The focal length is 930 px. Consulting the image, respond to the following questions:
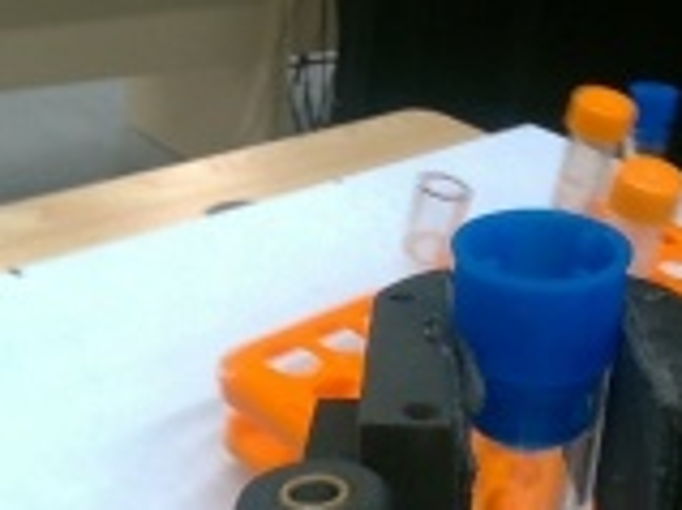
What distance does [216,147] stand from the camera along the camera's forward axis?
2.146 metres

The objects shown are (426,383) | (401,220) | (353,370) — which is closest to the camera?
(426,383)

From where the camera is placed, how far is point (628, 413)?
0.088 m

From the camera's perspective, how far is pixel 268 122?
2.026 metres

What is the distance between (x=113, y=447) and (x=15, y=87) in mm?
1491

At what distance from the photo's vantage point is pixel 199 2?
1839 millimetres

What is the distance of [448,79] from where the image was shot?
157.3 cm

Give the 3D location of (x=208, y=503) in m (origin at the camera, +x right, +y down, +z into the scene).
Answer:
(-0.044, 0.083, 0.309)

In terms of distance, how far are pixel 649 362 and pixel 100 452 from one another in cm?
27.4

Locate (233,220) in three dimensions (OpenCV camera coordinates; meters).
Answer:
(-0.055, -0.017, 0.499)

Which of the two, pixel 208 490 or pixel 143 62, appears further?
pixel 143 62

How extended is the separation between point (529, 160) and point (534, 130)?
60mm

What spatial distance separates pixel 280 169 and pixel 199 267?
179mm

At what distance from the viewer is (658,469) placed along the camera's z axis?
0.251 ft

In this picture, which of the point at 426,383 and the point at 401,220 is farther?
the point at 401,220

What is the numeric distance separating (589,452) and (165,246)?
0.386m

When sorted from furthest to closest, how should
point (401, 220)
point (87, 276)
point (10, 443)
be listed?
point (401, 220) → point (87, 276) → point (10, 443)

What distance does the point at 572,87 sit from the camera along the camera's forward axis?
139.7 centimetres

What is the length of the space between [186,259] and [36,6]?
1349mm

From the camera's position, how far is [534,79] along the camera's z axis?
4.759 feet

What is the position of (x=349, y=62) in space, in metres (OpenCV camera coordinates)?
(0.019, -0.319, 1.591)

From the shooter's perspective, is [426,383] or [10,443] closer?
[426,383]

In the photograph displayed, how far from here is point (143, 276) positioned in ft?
1.440
